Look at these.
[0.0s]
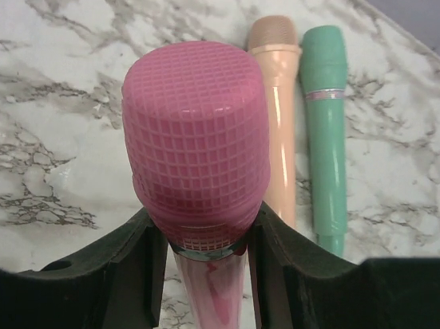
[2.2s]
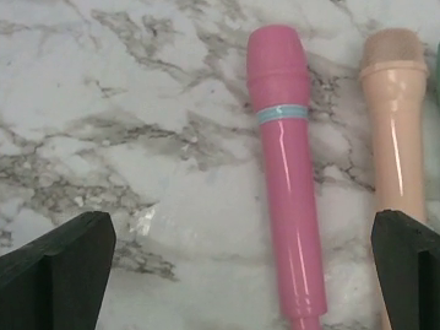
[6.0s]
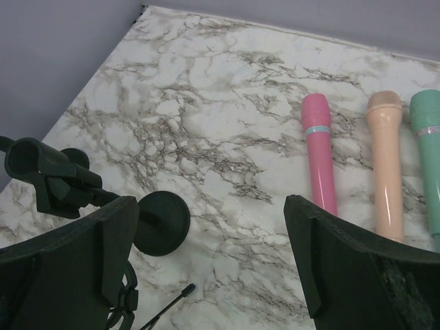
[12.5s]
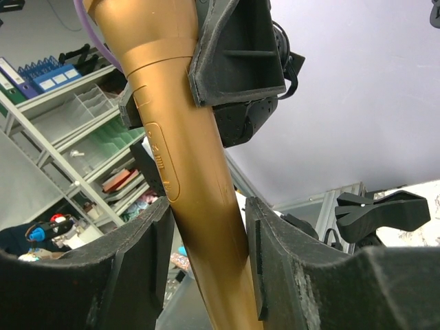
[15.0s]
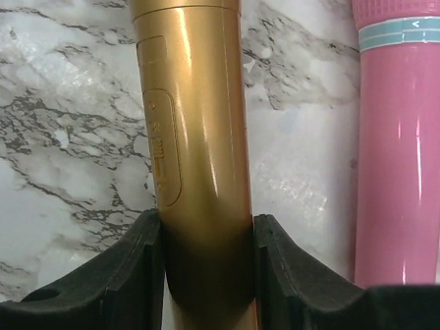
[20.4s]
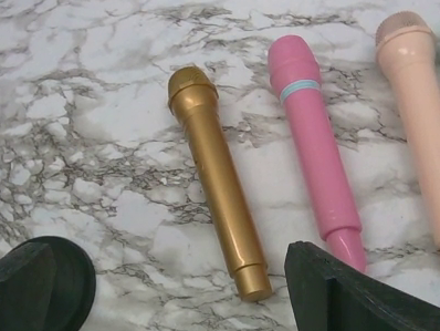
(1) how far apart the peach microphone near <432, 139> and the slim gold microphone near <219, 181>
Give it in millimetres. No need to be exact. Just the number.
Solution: 166
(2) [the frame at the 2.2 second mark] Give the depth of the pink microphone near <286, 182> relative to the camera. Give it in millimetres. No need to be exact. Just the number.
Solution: 320
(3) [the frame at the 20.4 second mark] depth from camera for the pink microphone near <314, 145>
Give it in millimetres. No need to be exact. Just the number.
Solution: 361
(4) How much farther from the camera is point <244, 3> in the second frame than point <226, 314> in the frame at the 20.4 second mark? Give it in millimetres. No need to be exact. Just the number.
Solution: 54
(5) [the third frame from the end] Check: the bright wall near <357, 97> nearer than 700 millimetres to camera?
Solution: Yes.
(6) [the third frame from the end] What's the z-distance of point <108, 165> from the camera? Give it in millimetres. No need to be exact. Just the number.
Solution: 2135
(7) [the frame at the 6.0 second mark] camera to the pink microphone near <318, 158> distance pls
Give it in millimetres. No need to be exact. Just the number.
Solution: 392
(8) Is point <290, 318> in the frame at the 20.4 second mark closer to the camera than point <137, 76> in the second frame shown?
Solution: Yes.
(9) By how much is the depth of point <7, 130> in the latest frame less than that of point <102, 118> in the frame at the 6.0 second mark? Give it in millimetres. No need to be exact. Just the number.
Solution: 93
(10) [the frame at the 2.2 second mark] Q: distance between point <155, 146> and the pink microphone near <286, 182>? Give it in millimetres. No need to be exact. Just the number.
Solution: 106
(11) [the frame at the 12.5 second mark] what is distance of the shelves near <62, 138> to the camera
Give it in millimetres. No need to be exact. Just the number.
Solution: 2031
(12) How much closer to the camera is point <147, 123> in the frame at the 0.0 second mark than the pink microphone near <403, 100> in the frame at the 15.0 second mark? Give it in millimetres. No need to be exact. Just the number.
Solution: 72
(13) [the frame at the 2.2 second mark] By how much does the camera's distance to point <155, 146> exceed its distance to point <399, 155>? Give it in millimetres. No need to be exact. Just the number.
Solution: 49
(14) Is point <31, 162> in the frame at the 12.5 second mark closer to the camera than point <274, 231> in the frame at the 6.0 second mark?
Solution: No.
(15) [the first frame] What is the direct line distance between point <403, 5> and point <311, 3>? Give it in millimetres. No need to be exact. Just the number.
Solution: 122
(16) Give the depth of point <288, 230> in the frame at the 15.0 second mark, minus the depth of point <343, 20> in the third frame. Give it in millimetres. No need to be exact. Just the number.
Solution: -294
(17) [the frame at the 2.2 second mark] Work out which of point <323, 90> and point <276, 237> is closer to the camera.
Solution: point <276, 237>
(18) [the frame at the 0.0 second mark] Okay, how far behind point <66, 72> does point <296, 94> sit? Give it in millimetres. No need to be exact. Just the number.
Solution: 78
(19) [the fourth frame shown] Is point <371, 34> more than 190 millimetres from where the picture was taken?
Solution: Yes.
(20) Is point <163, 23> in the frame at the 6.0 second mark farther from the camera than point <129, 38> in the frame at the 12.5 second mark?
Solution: Yes.
